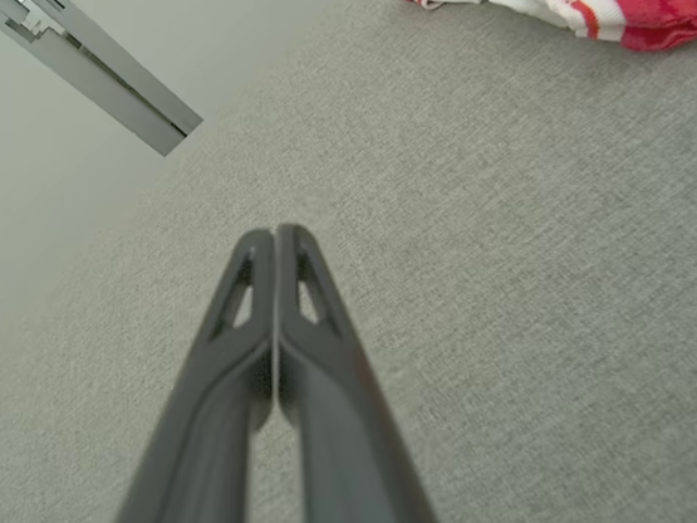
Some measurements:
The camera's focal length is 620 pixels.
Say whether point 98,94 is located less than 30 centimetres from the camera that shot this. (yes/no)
no
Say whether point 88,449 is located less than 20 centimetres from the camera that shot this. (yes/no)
no
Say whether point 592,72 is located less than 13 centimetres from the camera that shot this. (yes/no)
no
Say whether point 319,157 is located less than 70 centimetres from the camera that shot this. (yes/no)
yes
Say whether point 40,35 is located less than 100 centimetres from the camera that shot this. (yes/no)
yes
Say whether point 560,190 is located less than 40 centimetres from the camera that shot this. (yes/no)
yes
